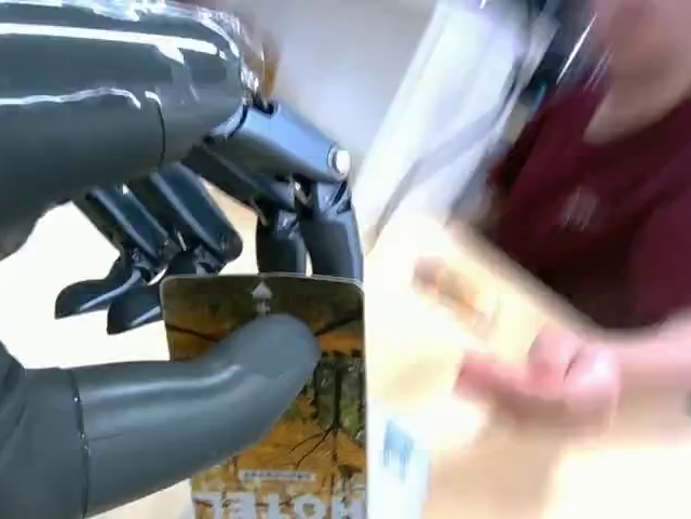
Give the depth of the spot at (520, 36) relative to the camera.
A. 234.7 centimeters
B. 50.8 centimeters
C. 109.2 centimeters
B.
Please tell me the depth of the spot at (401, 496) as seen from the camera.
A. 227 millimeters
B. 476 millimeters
A.
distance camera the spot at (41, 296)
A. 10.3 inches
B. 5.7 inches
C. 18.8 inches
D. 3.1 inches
A.
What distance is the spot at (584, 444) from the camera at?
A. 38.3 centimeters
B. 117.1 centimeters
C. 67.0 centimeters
A.
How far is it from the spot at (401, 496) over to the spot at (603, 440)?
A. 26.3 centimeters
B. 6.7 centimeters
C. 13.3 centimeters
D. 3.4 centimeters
A.
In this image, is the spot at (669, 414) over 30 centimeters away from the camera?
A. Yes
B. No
A.
